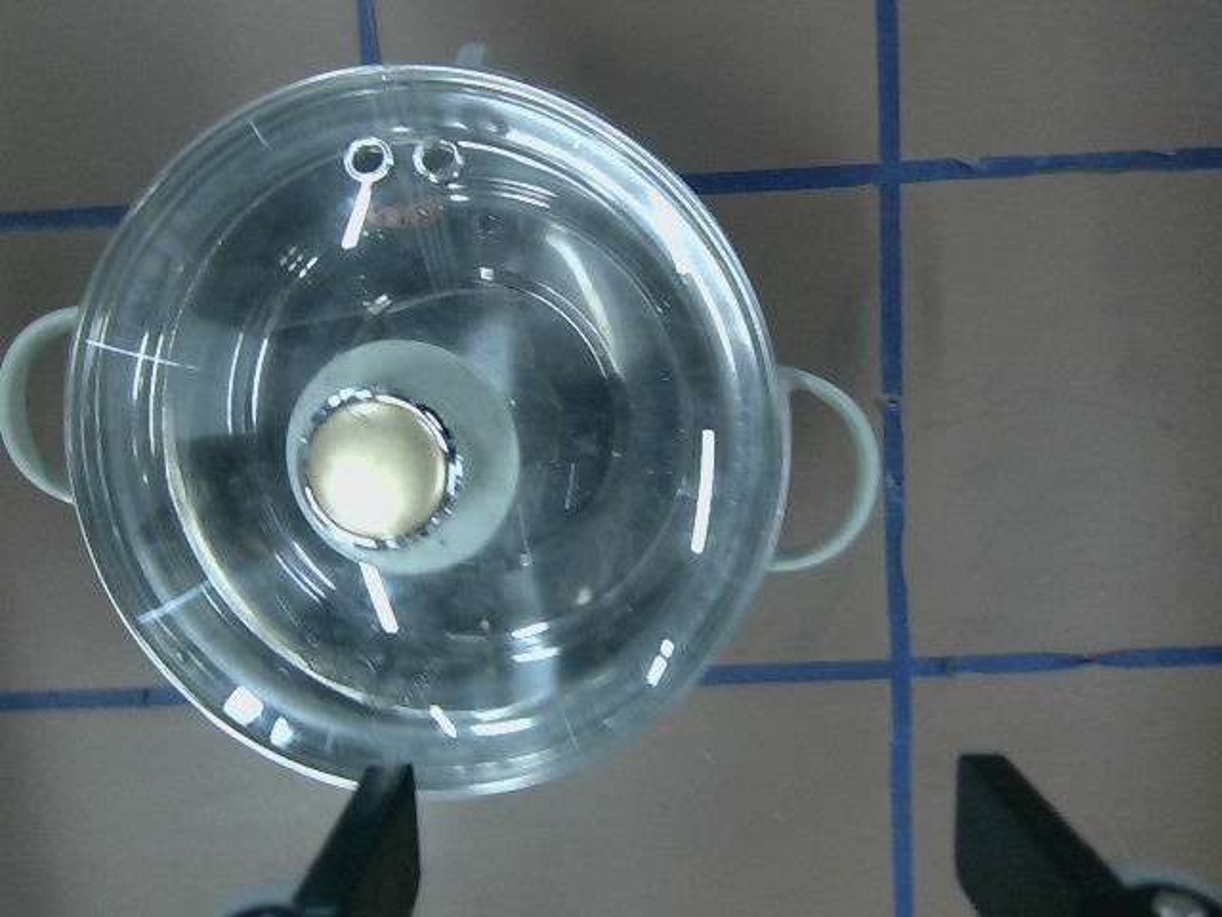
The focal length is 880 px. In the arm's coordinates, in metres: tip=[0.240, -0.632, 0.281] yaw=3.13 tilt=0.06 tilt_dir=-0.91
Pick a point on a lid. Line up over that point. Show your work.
Lid: pixel (426, 425)
Where the gripper would land: (667, 604)
Error right in the picture ≈ -0.065 m
Error up in the picture ≈ 0.065 m
Picture right, in the arm's axes = (cos(yaw), sin(yaw)) = (cos(3.13), sin(3.13)) = (-1.000, 0.012)
Picture up, in the arm's axes = (-sin(yaw), cos(yaw)) = (-0.012, -1.000)
Move = error right * picture right + error up * picture up = -0.065 * (-1.000, 0.012) + 0.065 * (-0.012, -1.000) = (0.064, -0.066) m
Target = tip + move = (0.240, -0.632) + (0.064, -0.066) = (0.304, -0.698) m
Distance to move = sqrt(0.064^2 + (-0.066)^2) = 0.092 m
Lined up to begin with (within 0.02 m)? 0.092 >= 0.02, so no
